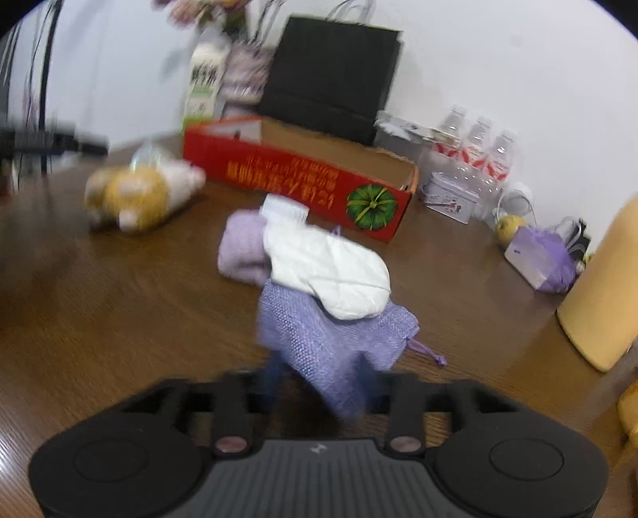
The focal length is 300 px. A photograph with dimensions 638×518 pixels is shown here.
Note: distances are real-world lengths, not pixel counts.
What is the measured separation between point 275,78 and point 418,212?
0.414 meters

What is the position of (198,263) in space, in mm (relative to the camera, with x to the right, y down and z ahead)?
(-103, -20, 238)

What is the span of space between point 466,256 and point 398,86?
1.419ft

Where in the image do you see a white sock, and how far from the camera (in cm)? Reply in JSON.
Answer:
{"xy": [331, 271], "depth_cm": 16.2}

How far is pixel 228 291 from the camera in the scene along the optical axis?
223mm

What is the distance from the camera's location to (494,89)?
46.5 centimetres

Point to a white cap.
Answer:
[285, 209]

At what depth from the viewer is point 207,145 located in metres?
0.354

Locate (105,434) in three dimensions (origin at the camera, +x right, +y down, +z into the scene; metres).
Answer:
(-0.049, 0.034, 0.048)

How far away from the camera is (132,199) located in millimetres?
214

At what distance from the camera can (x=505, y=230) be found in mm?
474

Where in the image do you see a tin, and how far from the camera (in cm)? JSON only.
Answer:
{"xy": [451, 196], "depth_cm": 51.6}

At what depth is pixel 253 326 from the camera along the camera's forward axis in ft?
0.665

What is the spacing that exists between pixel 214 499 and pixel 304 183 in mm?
348

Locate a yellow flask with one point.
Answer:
(605, 291)

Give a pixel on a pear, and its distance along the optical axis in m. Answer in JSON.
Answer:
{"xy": [510, 229], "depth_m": 0.464}

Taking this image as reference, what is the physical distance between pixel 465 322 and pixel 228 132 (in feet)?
1.523

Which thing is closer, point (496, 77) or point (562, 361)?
point (562, 361)

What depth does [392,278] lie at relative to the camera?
0.982 feet

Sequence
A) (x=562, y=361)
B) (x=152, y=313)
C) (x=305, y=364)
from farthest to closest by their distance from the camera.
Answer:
(x=562, y=361)
(x=152, y=313)
(x=305, y=364)

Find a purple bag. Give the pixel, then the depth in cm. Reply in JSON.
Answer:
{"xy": [541, 259], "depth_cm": 38.5}

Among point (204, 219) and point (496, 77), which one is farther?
point (496, 77)

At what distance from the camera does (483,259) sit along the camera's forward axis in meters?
0.420
